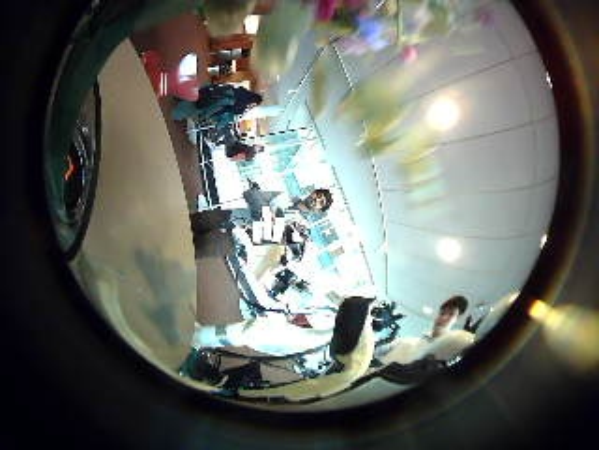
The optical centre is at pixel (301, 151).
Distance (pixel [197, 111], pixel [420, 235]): 12.8 feet
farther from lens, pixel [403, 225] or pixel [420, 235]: pixel [403, 225]
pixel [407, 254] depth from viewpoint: 5.4 feet
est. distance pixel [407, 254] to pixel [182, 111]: 14.1 feet
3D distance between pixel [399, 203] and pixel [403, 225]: 1.3 feet
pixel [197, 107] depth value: 6.2 feet
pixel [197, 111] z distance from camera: 6.3 feet
